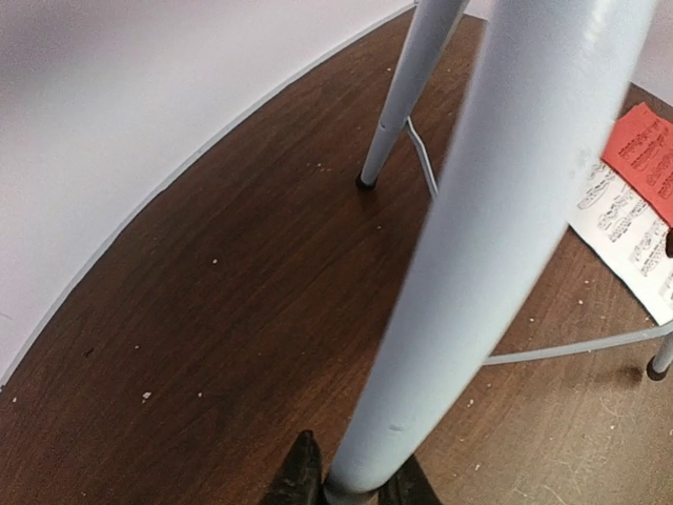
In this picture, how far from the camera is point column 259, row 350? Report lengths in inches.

It's about 10.7 in away.

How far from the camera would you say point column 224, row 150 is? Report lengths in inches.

I'd estimate 15.4 in.

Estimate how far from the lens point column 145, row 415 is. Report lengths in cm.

Approximately 25.2 cm.

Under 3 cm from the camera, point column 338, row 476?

No.

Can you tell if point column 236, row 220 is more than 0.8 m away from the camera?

No.

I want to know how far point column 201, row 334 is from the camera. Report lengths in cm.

Roughly 28.3 cm.

